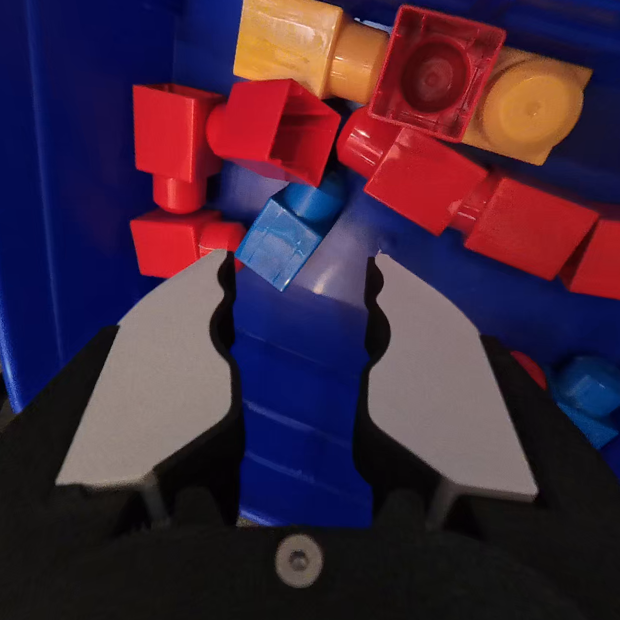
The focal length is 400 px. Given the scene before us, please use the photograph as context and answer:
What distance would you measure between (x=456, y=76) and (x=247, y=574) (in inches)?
7.01

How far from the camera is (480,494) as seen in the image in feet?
0.21

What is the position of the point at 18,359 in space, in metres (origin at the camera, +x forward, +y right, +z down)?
(0.179, -0.132, 0.021)

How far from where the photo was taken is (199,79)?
19.0 cm

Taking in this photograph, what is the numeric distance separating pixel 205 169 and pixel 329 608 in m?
0.19

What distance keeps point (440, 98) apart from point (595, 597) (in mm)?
169

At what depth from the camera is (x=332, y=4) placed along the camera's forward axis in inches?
5.82

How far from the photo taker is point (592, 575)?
0.06 m

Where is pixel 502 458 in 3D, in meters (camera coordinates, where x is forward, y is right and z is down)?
(0.068, 0.032, 0.024)

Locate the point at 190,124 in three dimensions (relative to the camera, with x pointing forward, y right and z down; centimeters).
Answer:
(17.0, -5.3, -8.2)

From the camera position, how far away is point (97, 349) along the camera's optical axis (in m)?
0.09

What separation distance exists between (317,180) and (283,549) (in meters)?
0.14

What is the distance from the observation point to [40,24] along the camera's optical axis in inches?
4.99

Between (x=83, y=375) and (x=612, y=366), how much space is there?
22.1 centimetres

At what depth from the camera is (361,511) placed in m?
0.20

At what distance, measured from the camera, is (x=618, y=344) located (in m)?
0.20

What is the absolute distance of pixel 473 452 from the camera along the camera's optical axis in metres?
0.07

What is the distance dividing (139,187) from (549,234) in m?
0.19
